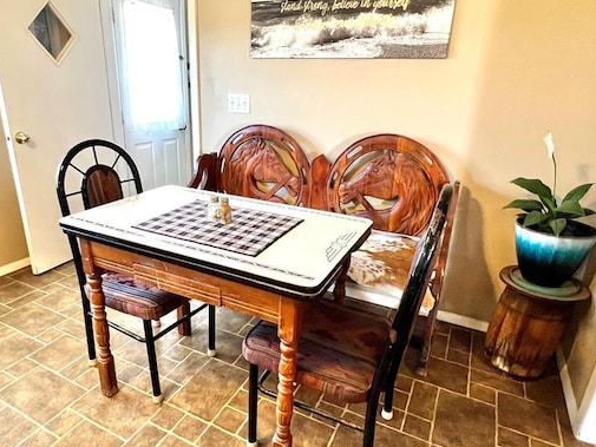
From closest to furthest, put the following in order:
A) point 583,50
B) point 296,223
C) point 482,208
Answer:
point 296,223 < point 583,50 < point 482,208

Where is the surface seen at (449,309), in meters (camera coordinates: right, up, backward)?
(0.91, -0.52, -2.43)

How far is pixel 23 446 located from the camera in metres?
1.41

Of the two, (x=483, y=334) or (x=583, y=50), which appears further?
(x=483, y=334)

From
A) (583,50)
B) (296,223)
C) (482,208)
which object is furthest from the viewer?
(482,208)

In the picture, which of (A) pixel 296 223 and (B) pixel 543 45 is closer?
(A) pixel 296 223

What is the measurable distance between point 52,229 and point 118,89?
3.98 ft

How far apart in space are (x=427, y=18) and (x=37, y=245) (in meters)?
2.79

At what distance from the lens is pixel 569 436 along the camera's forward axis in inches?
65.9

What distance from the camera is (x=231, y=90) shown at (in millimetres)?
2553

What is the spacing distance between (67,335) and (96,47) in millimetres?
2038

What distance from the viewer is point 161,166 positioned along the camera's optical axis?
3.74m

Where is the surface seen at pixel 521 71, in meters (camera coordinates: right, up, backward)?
(1.06, 0.73, -1.97)

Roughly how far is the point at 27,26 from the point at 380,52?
2.14m

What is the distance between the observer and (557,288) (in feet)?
6.00

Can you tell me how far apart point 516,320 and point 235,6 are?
2328mm

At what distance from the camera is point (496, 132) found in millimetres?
2083

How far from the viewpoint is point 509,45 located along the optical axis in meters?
1.96

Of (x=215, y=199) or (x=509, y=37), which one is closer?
(x=215, y=199)

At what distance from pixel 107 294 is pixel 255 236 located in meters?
0.72

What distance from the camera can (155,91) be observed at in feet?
11.5

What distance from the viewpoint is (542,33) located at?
6.22 feet

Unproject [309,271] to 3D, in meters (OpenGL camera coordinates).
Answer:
(0.03, -0.14, -1.15)
